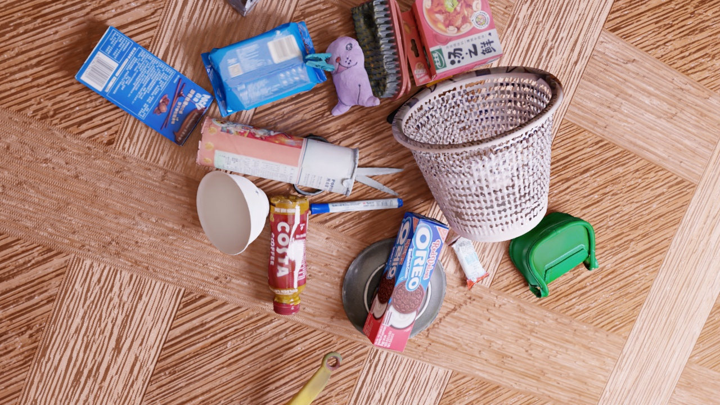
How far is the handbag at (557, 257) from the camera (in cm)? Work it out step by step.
Endpoints: (518, 269), (592, 227)
Physical size: about 14.4 cm
Size in pixels = sqrt((592 - 518)^2 + (269 - 227)^2) = 85 px
Focal length: about 520 px
Depth = focal length * physical size / size in pixels = 520 * 14.4 / 85 = 88.1 cm
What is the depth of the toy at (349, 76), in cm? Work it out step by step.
Endpoints: (342, 36), (359, 105)
Physical size: about 10.4 cm
Size in pixels = sqrt((359 - 342)^2 + (105 - 36)^2) = 71 px
Depth = focal length * physical size / size in pixels = 520 * 10.4 / 71 = 76.2 cm
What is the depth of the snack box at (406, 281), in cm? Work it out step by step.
Endpoints: (428, 217), (382, 347)
Physical size: about 21.1 cm
Size in pixels = sqrt((428 - 382)^2 + (347 - 217)^2) = 138 px
Depth = focal length * physical size / size in pixels = 520 * 21.1 / 138 = 79.5 cm
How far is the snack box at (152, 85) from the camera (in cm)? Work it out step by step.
Endpoints: (91, 51), (197, 125)
Physical size: about 17.4 cm
Size in pixels = sqrt((197 - 91)^2 + (125 - 51)^2) = 129 px
Depth = focal length * physical size / size in pixels = 520 * 17.4 / 129 = 70.1 cm
